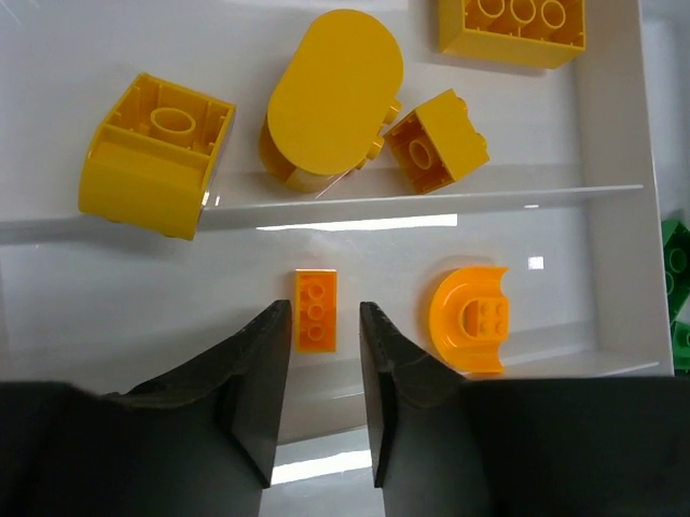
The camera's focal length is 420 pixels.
**If the curved orange plastic quarter-arch at (468, 312) were turned to face toward the rounded yellow block at (331, 102), which way would it face in the image, right or left?**
left

**To decrease the gap between the rounded yellow block at (331, 102) and the curved orange plastic quarter-arch at (468, 312) by moving only the rounded yellow block at (331, 102), do I sweep it right or left in the image?**
right

**If you faced the camera, which of your ears, left or right, would be nearer to the shallow white plastic tray at (109, 304)?**
right

**Scanning the photo from top to bottom, which of the curved orange plastic quarter-arch at (468, 312) or the rounded yellow block at (331, 102) would you reach first?**
the rounded yellow block

